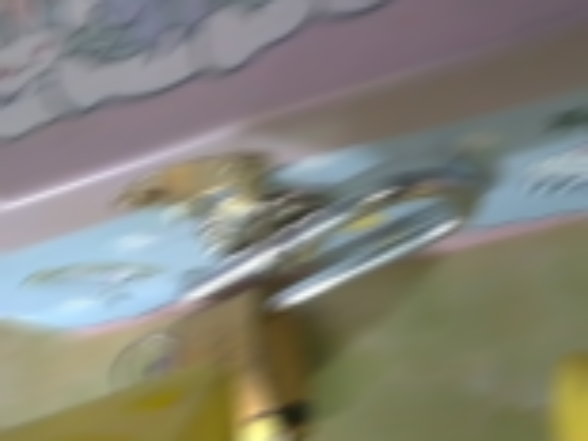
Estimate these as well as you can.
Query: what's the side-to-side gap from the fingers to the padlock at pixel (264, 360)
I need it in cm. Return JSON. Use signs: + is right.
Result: {"right_cm": -2.4}
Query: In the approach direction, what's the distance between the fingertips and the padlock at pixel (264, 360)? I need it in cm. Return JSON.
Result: {"value_cm": 3.1}
